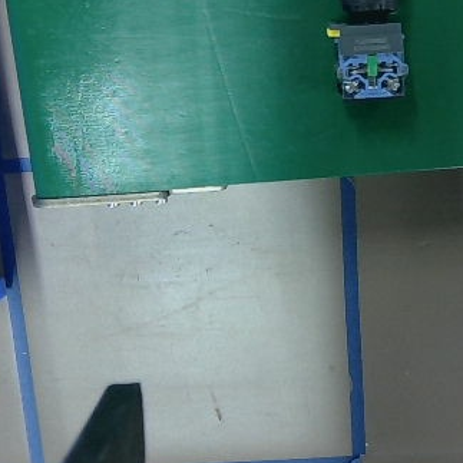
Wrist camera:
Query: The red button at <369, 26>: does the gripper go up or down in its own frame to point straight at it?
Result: up
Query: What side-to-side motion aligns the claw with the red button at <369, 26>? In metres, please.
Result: 0.023 metres to the right
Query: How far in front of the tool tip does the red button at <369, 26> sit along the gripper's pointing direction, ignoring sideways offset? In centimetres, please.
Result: 20.8 centimetres
